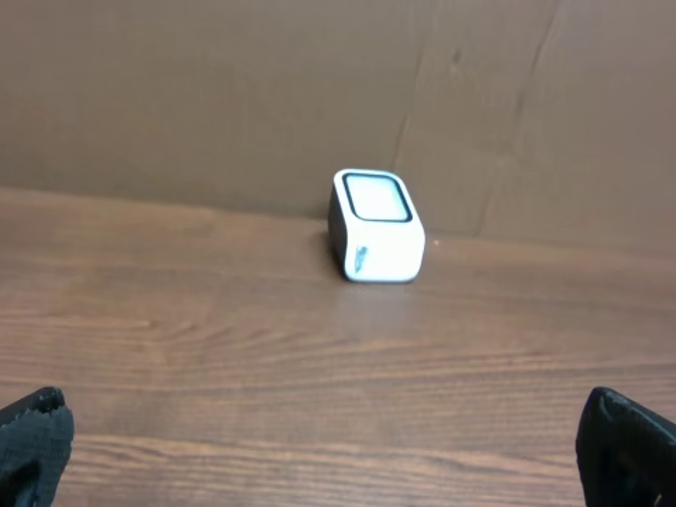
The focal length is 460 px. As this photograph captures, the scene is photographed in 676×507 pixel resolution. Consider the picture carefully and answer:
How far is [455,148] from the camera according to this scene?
62.0 cm

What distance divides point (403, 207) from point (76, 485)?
0.401 meters

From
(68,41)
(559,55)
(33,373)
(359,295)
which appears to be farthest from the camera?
(559,55)

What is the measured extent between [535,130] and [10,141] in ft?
2.287

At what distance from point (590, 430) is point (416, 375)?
30.3cm

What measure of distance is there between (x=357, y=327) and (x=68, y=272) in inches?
11.22

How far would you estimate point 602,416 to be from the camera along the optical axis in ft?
0.298

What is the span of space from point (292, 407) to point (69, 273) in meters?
0.262

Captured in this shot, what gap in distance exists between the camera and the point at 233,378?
34.6cm

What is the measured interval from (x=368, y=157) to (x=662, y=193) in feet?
1.401

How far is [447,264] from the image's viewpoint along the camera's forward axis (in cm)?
58.4

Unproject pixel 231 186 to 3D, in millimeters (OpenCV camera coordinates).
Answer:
(-148, -92, 625)

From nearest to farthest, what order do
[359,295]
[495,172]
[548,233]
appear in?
[359,295], [495,172], [548,233]

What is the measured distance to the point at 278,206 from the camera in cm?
64.3

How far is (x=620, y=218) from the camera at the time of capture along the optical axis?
0.694 metres

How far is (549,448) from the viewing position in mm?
345

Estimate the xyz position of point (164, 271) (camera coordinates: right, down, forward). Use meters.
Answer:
(-0.179, 0.018, 0.458)

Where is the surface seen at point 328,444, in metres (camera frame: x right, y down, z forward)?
(-0.007, 0.129, 0.310)

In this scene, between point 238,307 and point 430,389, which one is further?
point 238,307

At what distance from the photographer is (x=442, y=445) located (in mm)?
328

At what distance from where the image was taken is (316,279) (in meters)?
0.494

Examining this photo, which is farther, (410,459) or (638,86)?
(638,86)

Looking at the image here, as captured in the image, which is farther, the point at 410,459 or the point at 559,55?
the point at 559,55
